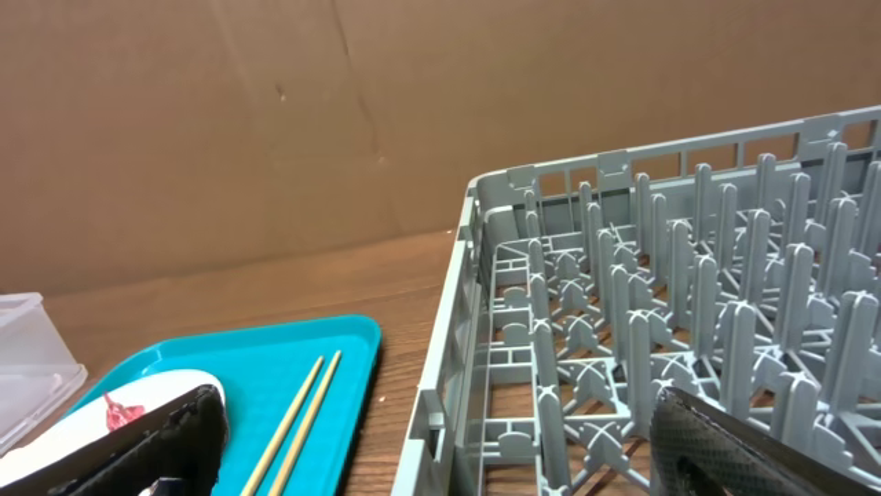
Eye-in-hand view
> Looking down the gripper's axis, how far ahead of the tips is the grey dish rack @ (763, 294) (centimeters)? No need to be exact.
22 cm.
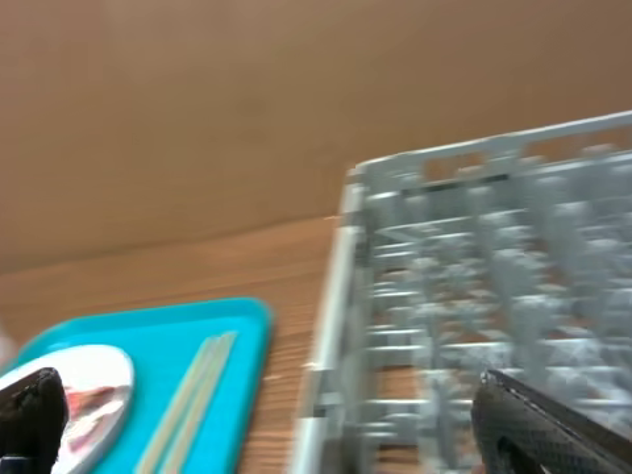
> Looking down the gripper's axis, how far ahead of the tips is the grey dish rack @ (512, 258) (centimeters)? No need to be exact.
24 cm.
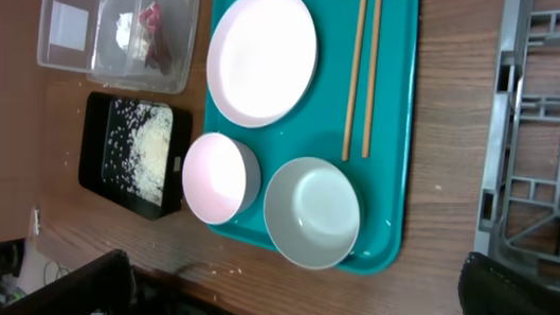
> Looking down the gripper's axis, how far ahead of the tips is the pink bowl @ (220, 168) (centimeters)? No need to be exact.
36 cm.
